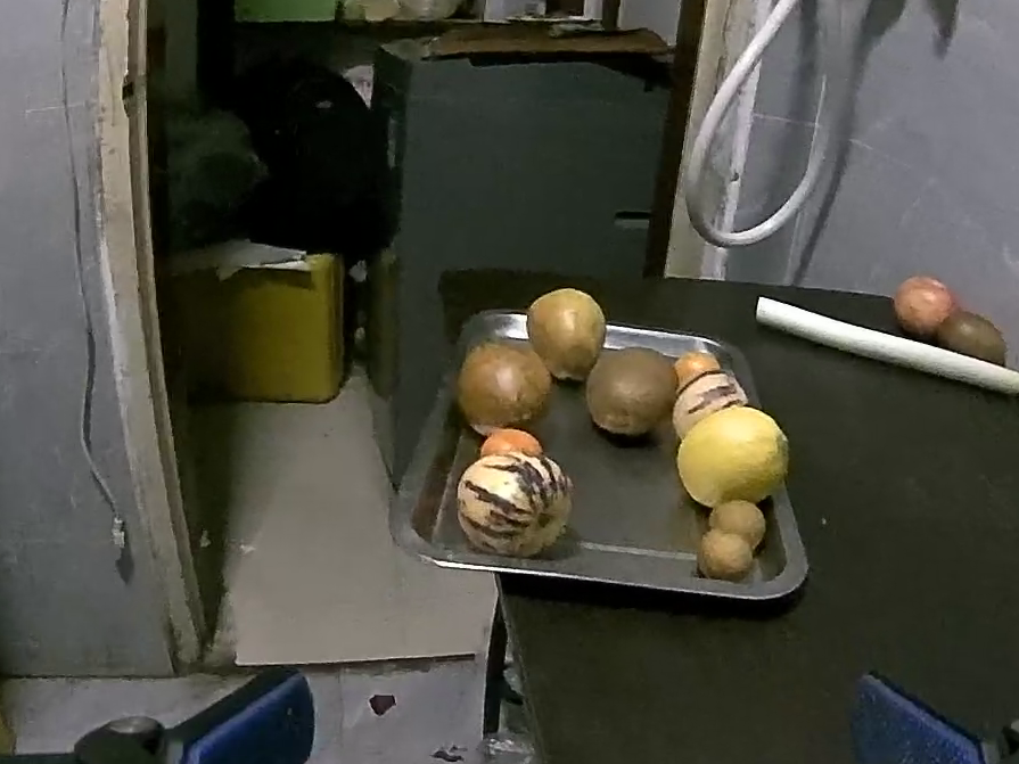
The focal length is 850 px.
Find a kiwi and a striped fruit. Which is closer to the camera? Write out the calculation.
Kiwi: at (629, 383), depth ≈ 50.0 cm
Striped fruit: at (508, 495), depth ≈ 37.5 cm
Compare the depths: 37.5 < 50.0
Answer: striped fruit
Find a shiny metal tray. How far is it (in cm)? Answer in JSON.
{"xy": [634, 526], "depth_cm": 44.6}
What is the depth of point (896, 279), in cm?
85.0
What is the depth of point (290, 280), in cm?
172.8
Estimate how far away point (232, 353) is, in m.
1.789
